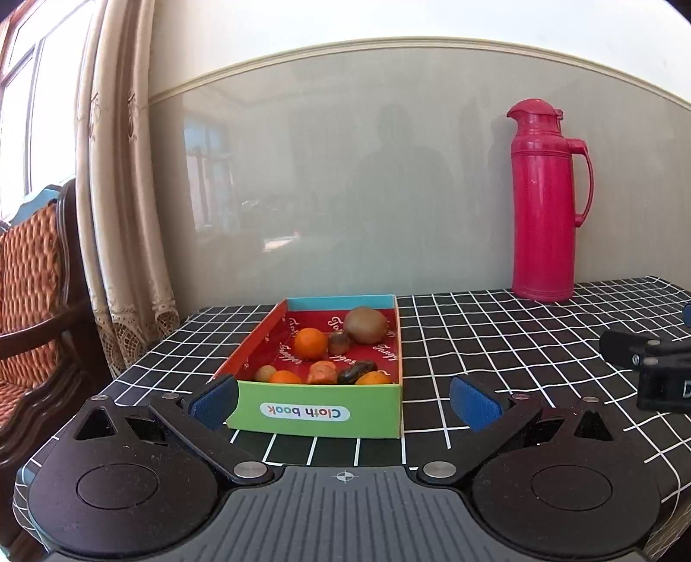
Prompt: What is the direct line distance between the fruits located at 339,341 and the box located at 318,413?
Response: 16.7cm

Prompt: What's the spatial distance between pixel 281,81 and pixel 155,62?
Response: 40.2cm

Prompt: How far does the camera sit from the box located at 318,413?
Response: 26.3cm

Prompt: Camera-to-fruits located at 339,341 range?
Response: 42.4cm

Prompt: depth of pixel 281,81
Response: 57.9cm

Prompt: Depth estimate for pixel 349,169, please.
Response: 62.6cm

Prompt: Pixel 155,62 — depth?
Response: 57.3cm

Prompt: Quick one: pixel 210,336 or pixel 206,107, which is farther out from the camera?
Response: pixel 206,107

